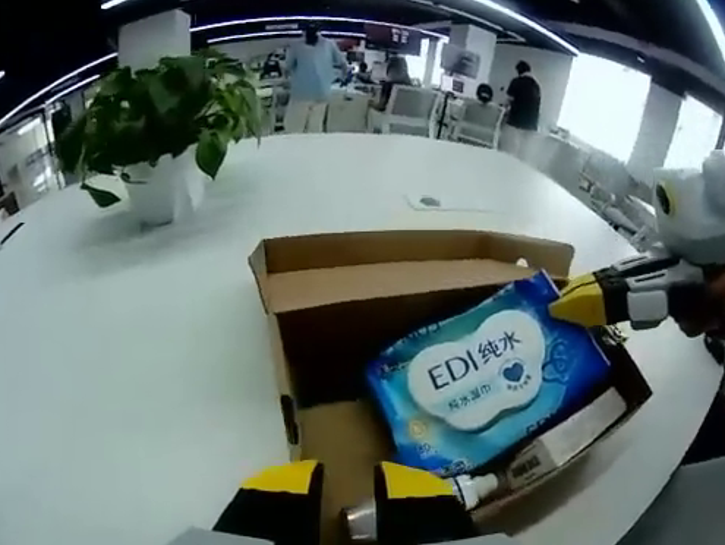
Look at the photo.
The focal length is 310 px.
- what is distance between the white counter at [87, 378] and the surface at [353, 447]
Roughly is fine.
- 286 mm
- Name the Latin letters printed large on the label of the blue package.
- EDI
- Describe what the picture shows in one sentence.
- Robot grippers are at work around an open cardboard box holding a blue pack of wipes and other items on a white table, with a potted plant nearby and people in an office behind.
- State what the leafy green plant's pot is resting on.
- the white table
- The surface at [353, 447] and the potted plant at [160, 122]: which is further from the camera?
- The potted plant at [160, 122]
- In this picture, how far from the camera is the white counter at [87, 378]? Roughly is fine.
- 212 mm
